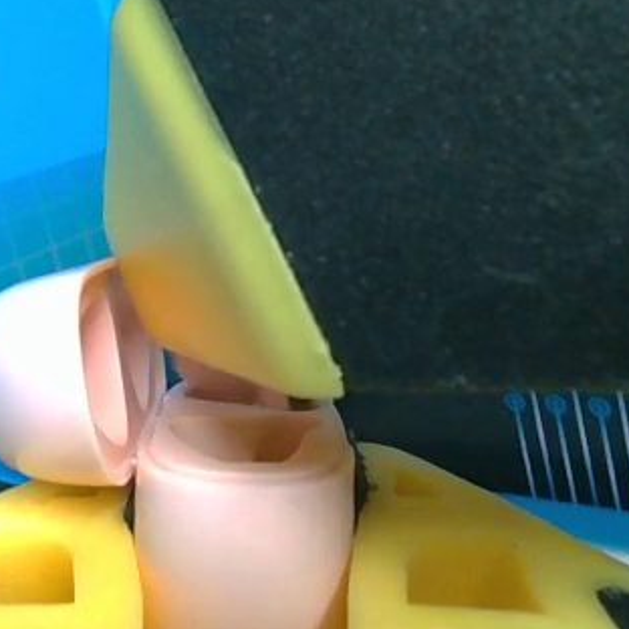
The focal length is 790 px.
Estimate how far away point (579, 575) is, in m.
0.063
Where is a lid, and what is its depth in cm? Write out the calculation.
Pixel: (63, 367)
Endpoints: (37, 281), (93, 485)
Apparent span = sqrt((93 - 37)**2 + (485 - 281)**2) = 212 px
Actual span ~ 1.9 cm
Depth = focal length * actual span / apparent span = 790 * 1.9 / 212 = 7.1 cm
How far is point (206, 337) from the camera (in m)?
0.067
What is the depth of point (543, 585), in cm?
6.1
